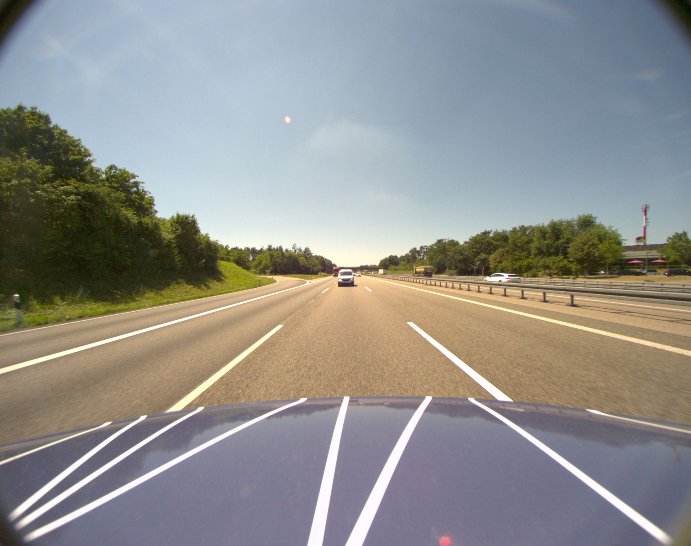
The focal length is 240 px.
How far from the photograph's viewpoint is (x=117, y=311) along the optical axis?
11.0 metres

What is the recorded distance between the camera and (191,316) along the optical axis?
9.76m

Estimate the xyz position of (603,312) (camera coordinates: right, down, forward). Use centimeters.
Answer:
(937, 136, 887)

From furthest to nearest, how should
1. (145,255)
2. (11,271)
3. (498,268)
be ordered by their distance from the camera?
(498,268)
(145,255)
(11,271)

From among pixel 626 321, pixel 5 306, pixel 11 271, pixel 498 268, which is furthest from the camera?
pixel 498 268

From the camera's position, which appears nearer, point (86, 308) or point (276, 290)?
point (86, 308)

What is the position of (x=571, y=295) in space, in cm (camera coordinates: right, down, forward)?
(838, 73, 906)

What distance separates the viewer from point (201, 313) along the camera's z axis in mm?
10372

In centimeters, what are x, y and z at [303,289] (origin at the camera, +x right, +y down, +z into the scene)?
(-417, 136, 2347)

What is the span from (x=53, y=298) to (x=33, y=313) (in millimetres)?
1860

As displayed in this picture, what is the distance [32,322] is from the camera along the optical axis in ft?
26.6

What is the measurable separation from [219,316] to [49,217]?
1239 centimetres

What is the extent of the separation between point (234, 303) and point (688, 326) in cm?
1735

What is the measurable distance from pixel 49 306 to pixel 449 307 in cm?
1799

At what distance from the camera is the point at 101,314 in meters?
10.2

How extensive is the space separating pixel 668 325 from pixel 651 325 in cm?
42

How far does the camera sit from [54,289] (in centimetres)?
1219

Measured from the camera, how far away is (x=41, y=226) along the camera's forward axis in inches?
493

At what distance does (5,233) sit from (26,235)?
75 cm

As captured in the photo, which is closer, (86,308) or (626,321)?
(626,321)

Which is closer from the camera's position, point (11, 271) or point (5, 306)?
point (5, 306)

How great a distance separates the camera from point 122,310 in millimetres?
11175

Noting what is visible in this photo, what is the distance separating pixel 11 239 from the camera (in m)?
11.8
